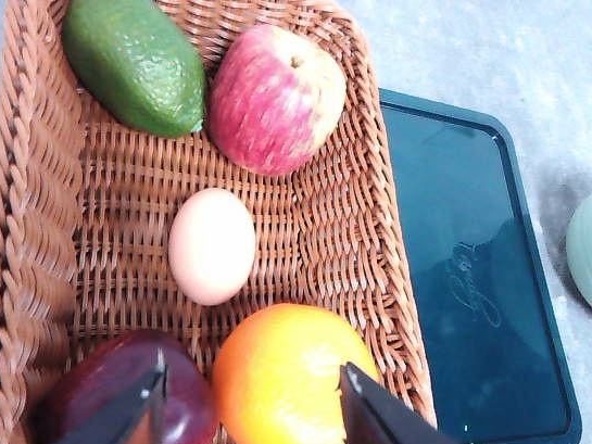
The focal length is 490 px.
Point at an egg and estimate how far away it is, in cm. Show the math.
Location: (213, 230)
Endpoints: (212, 188), (212, 304)
Size in the image = 304 - 188 = 116 px
True size ≈ 5.9 cm
Distance = focal length · true size / size in the image = 490 · 5.9 / 116 = 24.9 cm
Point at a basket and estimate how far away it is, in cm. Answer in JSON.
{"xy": [87, 190], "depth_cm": 25.9}
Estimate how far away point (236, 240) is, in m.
0.242
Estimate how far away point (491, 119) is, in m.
0.429
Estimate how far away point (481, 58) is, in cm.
46.9
